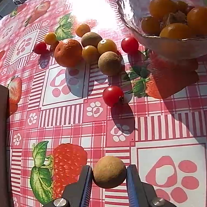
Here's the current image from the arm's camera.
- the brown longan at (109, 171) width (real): 2 centimeters
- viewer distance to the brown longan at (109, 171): 11 centimeters
